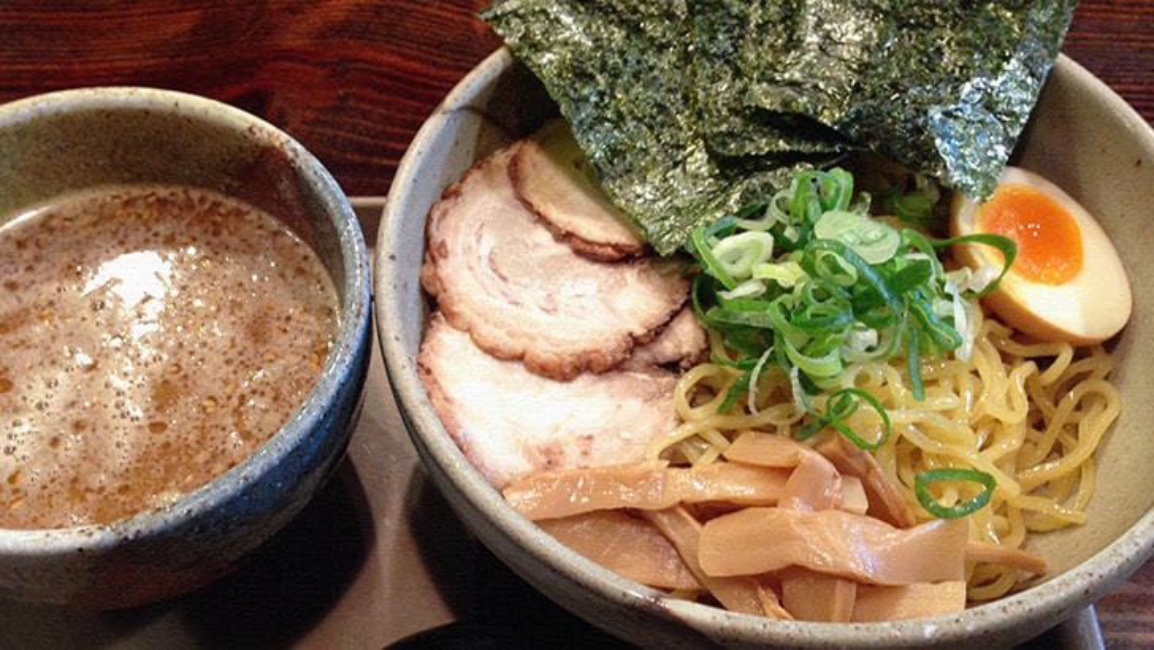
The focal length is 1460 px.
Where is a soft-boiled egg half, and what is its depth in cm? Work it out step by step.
Position in the image: (1047, 260)
Endpoints: (959, 192), (1115, 333)
Size in pixels = sqrt((1115 - 959)**2 + (333 - 192)**2) = 210 px
Real size ~ 5.6 cm
Depth = focal length * real size / size in pixels = 1460 * 5.6 / 210 = 38.9 cm
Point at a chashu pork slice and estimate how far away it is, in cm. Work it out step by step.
Position in the image: (539, 281)
Endpoints: (428, 224), (650, 338)
Size in pixels = sqrt((650 - 428)**2 + (338 - 224)**2) = 250 px
Real size ~ 6.6 cm
Depth = focal length * real size / size in pixels = 1460 * 6.6 / 250 = 38.5 cm
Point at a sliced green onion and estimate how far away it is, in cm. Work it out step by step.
Position in the image: (953, 477)
Endpoints: (913, 490), (993, 490)
Size in pixels = 993 - 913 = 80 px
Real size ~ 1.9 cm
Depth = focal length * real size / size in pixels = 1460 * 1.9 / 80 = 34.7 cm
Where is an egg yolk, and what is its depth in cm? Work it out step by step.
Position in the image: (1035, 233)
Endpoints: (996, 191), (1073, 275)
Size in pixels = sqrt((1073 - 996)**2 + (275 - 191)**2) = 114 px
Real size ~ 3.1 cm
Depth = focal length * real size / size in pixels = 1460 * 3.1 / 114 = 39.7 cm
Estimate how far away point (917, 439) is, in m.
0.365
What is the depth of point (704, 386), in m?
0.379
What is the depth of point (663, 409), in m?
0.371
